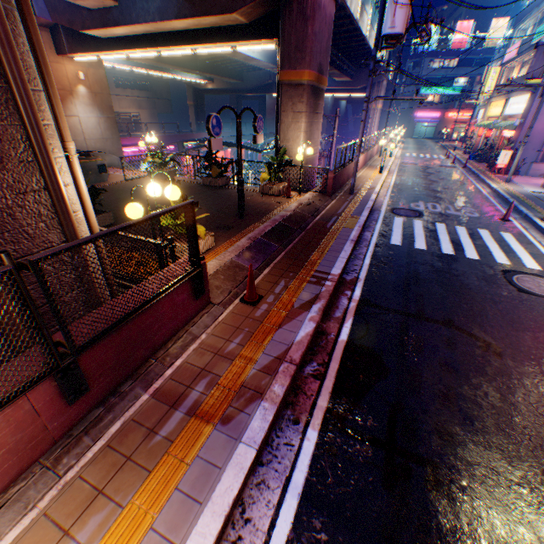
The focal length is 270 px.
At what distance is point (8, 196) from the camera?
342 cm

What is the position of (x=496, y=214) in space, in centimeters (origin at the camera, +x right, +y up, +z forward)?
(1021, 261, 1235)

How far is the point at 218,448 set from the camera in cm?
318

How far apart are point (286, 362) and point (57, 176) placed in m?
4.13

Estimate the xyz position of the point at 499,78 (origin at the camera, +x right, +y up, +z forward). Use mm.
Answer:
(23942, 20362, 28641)

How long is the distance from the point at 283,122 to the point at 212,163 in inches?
156

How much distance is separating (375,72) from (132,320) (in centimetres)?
1336

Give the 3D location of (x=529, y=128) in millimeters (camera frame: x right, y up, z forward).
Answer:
(15397, 8548, 16234)

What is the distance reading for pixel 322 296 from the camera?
19.5ft

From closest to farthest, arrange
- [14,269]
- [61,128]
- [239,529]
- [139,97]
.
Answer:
1. [14,269]
2. [239,529]
3. [61,128]
4. [139,97]

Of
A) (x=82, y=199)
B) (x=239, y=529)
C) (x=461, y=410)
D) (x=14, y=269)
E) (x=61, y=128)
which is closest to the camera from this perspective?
(x=14, y=269)

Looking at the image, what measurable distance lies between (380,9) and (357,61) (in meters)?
27.0

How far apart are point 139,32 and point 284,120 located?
30.4ft

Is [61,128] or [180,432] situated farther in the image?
[61,128]

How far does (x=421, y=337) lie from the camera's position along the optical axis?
5215mm

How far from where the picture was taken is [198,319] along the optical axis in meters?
5.10

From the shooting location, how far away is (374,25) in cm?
2491

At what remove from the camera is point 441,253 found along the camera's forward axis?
8531mm

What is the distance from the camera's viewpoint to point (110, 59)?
28.8 metres

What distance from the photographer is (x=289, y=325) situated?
5.07 metres

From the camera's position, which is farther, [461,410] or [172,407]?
[461,410]

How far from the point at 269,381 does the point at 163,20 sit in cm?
1637

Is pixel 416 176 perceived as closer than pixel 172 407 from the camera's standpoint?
No
